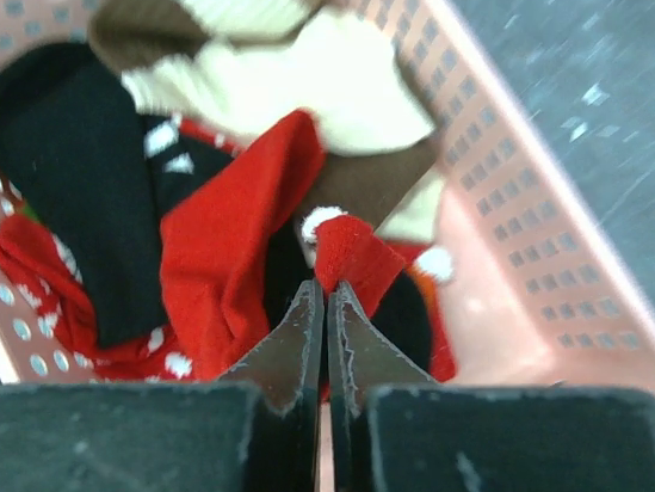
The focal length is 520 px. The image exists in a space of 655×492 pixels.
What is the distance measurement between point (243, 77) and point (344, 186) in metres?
0.083

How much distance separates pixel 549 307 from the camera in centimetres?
24.2

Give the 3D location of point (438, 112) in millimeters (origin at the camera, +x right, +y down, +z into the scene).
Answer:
(53, -64, 244)

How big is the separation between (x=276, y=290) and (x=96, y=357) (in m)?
0.081

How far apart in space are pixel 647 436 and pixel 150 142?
25.4 centimetres

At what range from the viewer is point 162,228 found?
0.785 ft

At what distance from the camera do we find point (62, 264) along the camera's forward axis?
0.728ft

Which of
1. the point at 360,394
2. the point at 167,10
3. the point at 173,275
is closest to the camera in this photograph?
the point at 360,394

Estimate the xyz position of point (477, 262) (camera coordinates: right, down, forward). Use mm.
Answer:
(79, 8, 269)

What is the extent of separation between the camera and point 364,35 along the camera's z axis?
0.831 ft

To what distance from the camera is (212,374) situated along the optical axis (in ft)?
0.667

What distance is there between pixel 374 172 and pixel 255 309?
90 mm

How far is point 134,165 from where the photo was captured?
0.816 ft

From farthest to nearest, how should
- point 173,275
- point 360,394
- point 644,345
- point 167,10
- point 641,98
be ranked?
point 641,98, point 167,10, point 173,275, point 644,345, point 360,394

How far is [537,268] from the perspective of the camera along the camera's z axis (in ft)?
0.769

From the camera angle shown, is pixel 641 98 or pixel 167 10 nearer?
pixel 167 10

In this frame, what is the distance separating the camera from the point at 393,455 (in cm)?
3.1

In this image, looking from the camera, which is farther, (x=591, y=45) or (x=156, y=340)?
(x=591, y=45)

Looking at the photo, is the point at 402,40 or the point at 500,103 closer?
the point at 500,103

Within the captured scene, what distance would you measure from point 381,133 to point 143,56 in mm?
122

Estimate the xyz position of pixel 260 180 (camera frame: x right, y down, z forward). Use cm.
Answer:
(-2.7, -2.7, 21.1)

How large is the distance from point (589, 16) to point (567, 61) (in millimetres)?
34

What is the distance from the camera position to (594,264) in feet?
0.636
